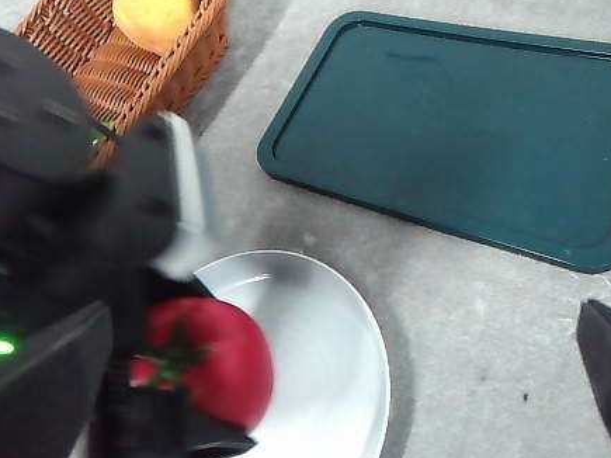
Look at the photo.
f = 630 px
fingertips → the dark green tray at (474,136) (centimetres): 32.3
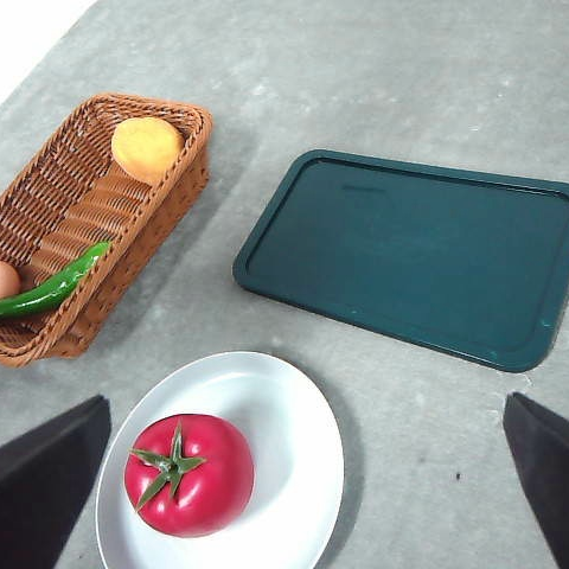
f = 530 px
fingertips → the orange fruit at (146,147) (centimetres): 44.6
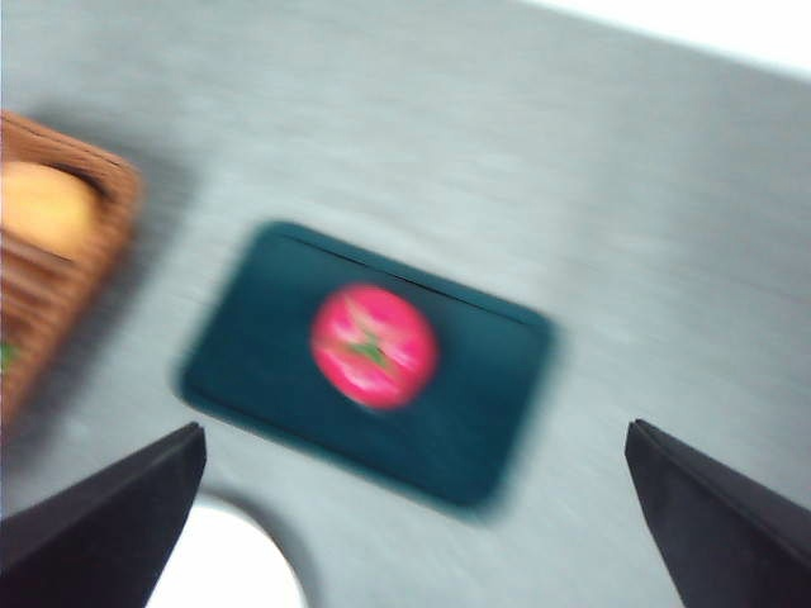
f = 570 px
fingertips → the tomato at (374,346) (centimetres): 24.9
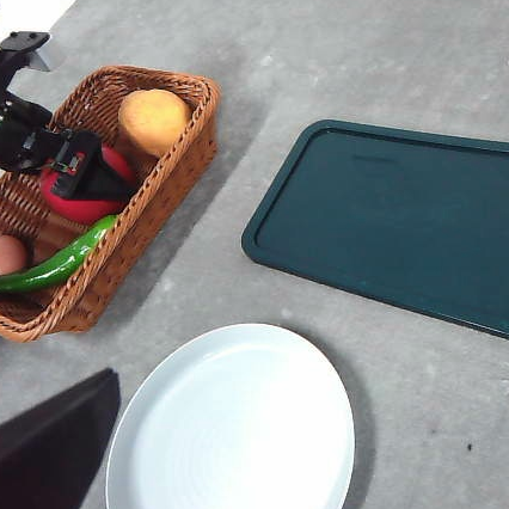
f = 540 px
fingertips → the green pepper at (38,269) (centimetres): 44.9
